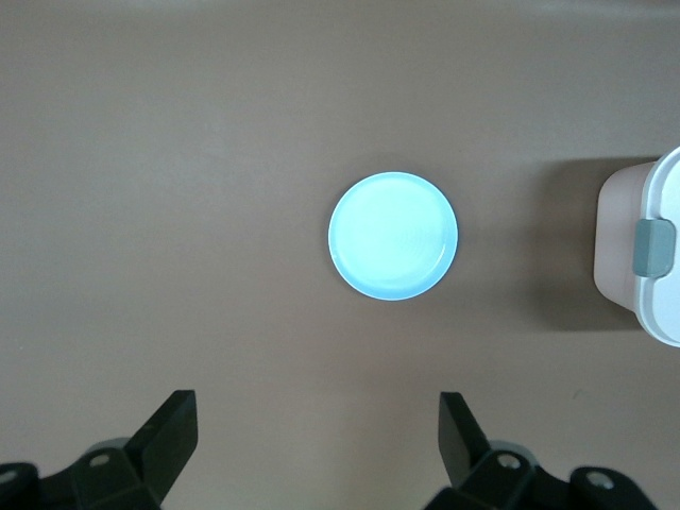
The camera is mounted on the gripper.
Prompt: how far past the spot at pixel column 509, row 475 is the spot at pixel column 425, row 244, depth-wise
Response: 51.0cm.

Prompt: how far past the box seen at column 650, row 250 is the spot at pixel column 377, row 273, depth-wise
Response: 16.5cm.

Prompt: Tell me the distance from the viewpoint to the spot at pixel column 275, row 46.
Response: 57.6cm.

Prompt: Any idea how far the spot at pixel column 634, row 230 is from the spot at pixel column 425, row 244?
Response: 25.8cm.

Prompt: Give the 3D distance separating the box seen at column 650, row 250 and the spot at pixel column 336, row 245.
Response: 38.4cm.

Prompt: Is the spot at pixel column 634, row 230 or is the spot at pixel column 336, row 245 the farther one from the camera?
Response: The spot at pixel column 336, row 245.

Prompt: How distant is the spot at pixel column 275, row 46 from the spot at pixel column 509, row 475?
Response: 60.8cm.

